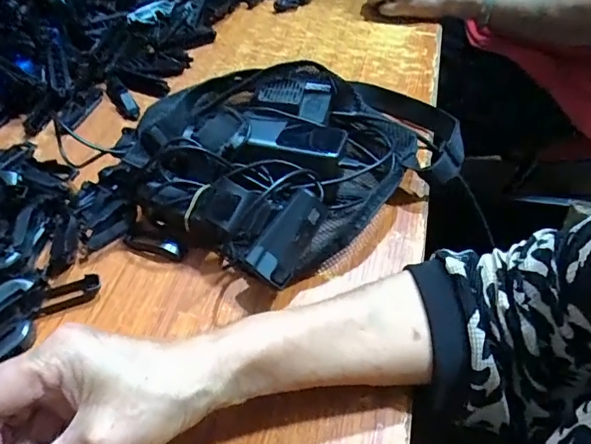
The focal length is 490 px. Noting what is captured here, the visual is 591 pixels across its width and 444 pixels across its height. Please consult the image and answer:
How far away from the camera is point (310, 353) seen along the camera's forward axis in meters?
0.284

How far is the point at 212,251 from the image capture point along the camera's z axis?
1.347 feet

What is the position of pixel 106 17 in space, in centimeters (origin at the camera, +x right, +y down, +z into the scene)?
(-23.8, -25.6, 61.3)

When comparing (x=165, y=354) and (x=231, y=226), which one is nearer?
(x=165, y=354)

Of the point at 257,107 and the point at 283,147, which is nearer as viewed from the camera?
the point at 283,147

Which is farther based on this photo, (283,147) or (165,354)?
(283,147)

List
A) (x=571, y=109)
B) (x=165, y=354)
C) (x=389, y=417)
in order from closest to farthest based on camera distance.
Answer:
(x=165, y=354), (x=389, y=417), (x=571, y=109)

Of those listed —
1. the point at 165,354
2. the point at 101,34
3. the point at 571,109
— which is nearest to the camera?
the point at 165,354

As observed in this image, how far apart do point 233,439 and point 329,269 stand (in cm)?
14.7

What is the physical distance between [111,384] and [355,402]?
16.2 cm

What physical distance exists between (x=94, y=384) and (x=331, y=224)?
0.245m

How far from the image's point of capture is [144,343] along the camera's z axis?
0.839 feet

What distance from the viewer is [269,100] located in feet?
1.517

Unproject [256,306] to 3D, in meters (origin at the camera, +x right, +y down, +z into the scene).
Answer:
(-0.030, 0.065, 0.375)

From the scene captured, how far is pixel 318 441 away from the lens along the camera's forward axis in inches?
12.13

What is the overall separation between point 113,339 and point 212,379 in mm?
55

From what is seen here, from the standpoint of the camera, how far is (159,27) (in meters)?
0.615

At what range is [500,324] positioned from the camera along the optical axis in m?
0.303

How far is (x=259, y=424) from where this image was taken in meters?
0.315

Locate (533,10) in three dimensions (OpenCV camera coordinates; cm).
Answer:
(30.9, -27.5, 63.3)

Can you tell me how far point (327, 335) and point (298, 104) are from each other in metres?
0.249

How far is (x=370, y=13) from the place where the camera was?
685 mm

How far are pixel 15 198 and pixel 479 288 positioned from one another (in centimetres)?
37.0
